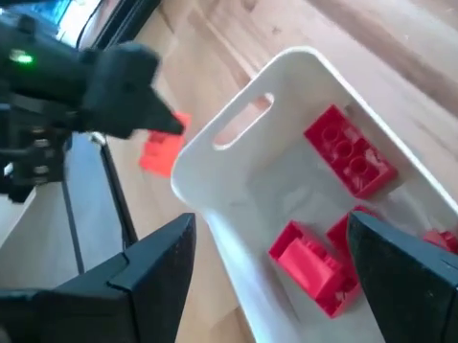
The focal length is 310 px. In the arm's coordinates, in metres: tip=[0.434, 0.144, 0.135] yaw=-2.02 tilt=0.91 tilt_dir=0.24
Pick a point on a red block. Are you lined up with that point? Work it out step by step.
Red block: pixel (357, 162)
Where the gripper would land, going straight down: (388, 245)
Error right in the image ≈ -0.006 m
Error up in the image ≈ 0.055 m
Image right, in the arm's axes = (cos(yaw), sin(yaw)) = (cos(-2.02), sin(-2.02)) = (-0.434, -0.901)
Image up, in the arm's axes = (-sin(yaw), cos(yaw)) = (0.901, -0.434)
Move = error right * image right + error up * image up = -0.006 * (-0.434, -0.901) + 0.055 * (0.901, -0.434) = (0.052, -0.018) m
Target = tip + move = (0.434, 0.144) + (0.052, -0.018) = (0.486, 0.126) m
Length of the move = sqrt(0.052^2 + (-0.018)^2) = 0.055 m
Lined up (within 0.02 m)? 0.055 >= 0.02, so no
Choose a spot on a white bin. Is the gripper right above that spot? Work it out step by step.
White bin: pixel (260, 183)
Where the gripper would land, going straight down: (388, 245)
Error right in the image ≈ -0.100 m
Error up in the image ≈ 0.058 m
Image right, in the arm's axes = (cos(yaw), sin(yaw)) = (cos(-2.02), sin(-2.02)) = (-0.434, -0.901)
Image up, in the arm's axes = (-sin(yaw), cos(yaw)) = (0.901, -0.434)
Move = error right * image right + error up * image up = -0.100 * (-0.434, -0.901) + 0.058 * (0.901, -0.434) = (0.096, 0.065) m
Target = tip + move = (0.434, 0.144) + (0.096, 0.065) = (0.530, 0.209) m
Length of the move = sqrt(0.096^2 + 0.065^2) = 0.116 m
Lined up (within 0.02 m)? 0.116 >= 0.02, so no
